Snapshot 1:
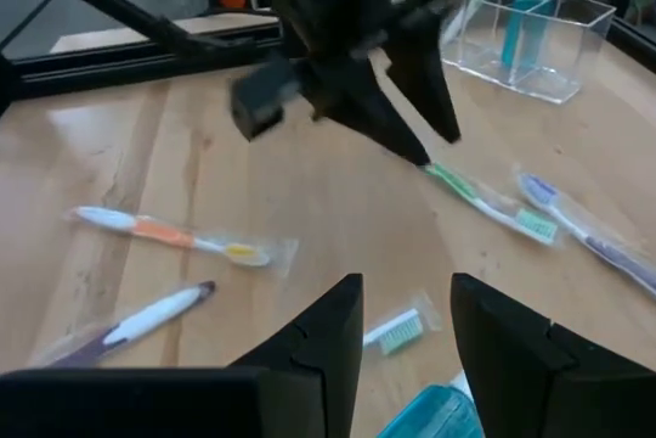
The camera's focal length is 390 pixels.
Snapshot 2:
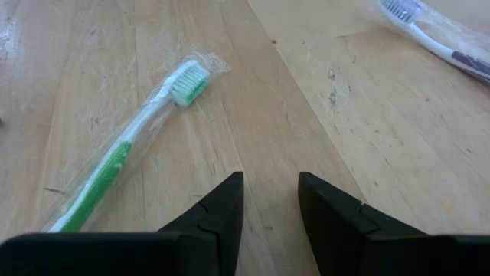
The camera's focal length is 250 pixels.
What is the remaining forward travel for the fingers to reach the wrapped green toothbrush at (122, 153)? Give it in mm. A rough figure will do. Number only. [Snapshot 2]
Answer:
14
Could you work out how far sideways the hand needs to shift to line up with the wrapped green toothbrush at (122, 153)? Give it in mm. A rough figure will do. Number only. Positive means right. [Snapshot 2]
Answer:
-71
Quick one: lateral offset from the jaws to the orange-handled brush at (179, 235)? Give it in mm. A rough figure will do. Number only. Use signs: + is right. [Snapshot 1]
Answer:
-156
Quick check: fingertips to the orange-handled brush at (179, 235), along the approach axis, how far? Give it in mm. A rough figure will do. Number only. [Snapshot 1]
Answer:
179
